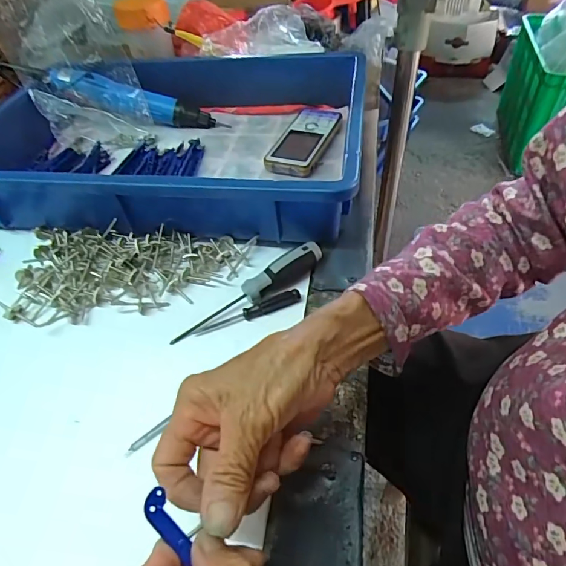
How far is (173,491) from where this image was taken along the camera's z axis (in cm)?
21.8

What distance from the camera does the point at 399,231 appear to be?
151.1 cm

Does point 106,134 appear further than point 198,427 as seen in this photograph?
Yes

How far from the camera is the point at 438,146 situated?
185.5cm

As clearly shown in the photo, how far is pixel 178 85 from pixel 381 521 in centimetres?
85.2

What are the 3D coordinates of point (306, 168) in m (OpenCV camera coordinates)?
(0.026, -0.127, 0.474)

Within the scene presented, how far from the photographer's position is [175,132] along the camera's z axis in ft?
1.903

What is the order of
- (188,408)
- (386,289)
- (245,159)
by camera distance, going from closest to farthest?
(188,408) < (386,289) < (245,159)

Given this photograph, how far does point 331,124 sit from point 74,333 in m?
0.371

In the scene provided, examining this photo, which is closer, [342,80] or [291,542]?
[291,542]

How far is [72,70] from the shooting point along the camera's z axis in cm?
56.5

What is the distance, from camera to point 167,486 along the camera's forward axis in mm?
220

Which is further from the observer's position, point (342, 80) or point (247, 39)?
point (247, 39)

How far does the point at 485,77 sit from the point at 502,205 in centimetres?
261.2

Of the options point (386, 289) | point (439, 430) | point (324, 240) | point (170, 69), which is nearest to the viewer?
point (386, 289)

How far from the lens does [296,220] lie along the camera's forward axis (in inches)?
15.82

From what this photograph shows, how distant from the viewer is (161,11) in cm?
62.4

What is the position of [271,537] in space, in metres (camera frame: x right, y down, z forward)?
(-0.006, 0.140, 0.236)

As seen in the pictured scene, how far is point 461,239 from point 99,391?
0.301 metres

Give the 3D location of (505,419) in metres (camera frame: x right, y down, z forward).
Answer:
(0.132, 0.081, 0.255)

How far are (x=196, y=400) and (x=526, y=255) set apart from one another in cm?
23.7

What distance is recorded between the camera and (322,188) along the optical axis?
0.345 meters

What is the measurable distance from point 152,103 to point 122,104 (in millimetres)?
39
